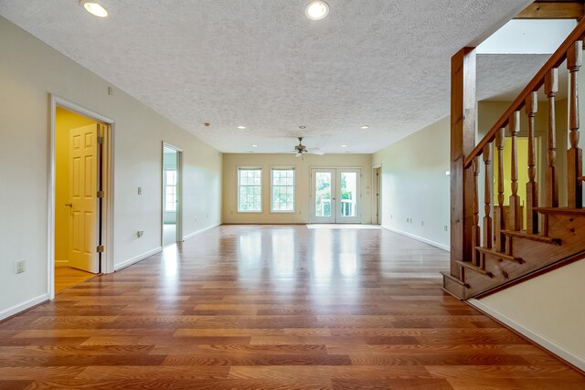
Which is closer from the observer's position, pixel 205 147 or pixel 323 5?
pixel 323 5

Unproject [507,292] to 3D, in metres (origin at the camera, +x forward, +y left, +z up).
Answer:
(2.02, -1.67, -0.76)

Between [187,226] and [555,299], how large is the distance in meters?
6.11

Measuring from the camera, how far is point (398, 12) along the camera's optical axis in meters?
2.10

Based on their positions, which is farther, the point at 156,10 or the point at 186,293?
the point at 186,293

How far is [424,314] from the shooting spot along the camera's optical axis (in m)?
2.21

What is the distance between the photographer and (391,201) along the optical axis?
7.63 m

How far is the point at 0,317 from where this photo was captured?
2.08 meters

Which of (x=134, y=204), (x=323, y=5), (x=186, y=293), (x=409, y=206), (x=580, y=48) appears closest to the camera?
(x=580, y=48)

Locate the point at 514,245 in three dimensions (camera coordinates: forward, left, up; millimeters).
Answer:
(1949, -1662, -377)

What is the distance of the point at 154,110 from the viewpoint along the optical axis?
4383 mm

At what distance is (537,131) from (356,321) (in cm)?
444

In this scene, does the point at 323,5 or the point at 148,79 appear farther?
the point at 148,79

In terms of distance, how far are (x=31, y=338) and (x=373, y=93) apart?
4.35 m

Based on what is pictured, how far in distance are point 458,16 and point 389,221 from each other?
20.4 feet

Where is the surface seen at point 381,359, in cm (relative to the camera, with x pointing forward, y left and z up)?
(162, -55, -102)

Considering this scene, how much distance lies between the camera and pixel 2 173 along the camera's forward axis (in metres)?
2.13

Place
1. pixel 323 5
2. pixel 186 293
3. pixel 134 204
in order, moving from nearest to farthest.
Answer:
pixel 323 5
pixel 186 293
pixel 134 204

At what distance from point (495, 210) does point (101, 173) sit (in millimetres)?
4347

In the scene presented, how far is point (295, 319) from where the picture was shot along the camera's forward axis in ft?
6.96

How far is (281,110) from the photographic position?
4477 mm

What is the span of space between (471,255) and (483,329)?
75 centimetres

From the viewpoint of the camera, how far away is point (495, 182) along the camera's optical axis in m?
5.18
